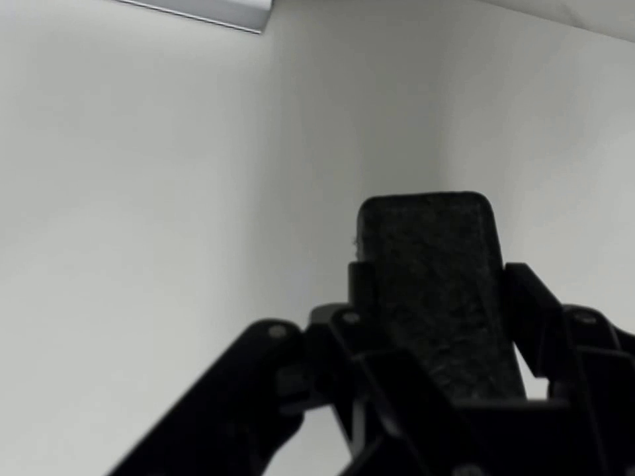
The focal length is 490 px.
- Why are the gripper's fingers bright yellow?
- They aren't yellow; they're black.
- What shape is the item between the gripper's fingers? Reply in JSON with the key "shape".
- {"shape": "rectangle with rounded corners"}
- For pixel (25, 271) and pixel (250, 346), which is farther from the camera?
- pixel (25, 271)
- how about pixel (354, 419), is it farther than 24 centimetres from the camera
- no
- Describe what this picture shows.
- A black robotic gripper holds a dark, rounded block in front of a plain pale surface, with part of a silvery-grey object at the top edge.
